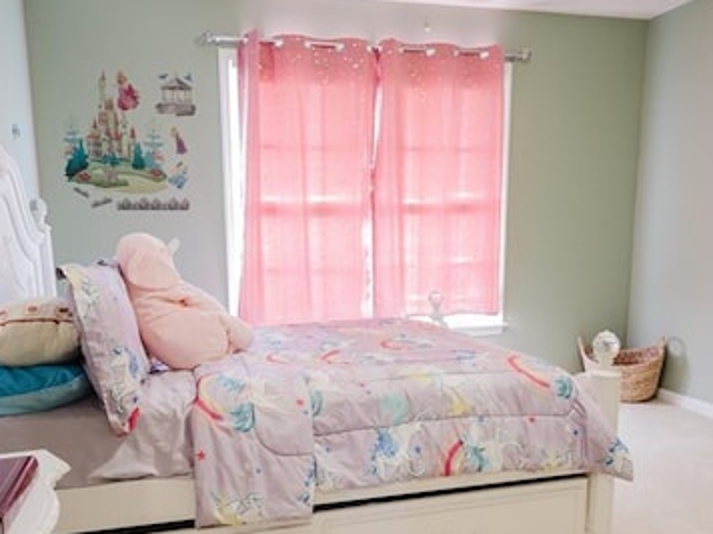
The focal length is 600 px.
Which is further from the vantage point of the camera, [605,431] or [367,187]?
[367,187]

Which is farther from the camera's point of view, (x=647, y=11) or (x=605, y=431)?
(x=647, y=11)

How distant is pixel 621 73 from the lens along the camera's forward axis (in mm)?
4215

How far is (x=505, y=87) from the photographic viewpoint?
401 centimetres

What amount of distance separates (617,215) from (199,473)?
3627mm

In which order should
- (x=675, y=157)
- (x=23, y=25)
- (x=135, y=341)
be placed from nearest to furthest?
(x=135, y=341) < (x=23, y=25) < (x=675, y=157)

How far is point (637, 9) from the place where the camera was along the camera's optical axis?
13.3 ft

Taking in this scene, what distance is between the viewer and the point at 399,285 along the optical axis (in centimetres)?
377

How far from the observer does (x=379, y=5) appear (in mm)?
3740

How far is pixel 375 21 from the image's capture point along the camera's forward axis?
147 inches

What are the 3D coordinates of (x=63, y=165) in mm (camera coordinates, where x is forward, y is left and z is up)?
(3272, 1633, 558)

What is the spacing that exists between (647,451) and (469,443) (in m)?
1.75

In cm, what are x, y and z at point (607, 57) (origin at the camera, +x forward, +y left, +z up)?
(418, -162, 134)

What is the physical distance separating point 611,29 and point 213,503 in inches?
156

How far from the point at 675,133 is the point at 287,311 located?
2668 mm

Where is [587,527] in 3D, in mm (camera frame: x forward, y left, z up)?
(1991, -772, -879)

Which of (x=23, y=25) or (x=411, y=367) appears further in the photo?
(x=23, y=25)

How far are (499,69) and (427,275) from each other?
133cm

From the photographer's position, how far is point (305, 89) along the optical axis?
356 centimetres

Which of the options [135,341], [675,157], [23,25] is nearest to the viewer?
[135,341]

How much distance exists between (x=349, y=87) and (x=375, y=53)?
0.26 m

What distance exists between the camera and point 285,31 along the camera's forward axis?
11.7 feet

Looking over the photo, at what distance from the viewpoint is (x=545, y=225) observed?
4145 millimetres
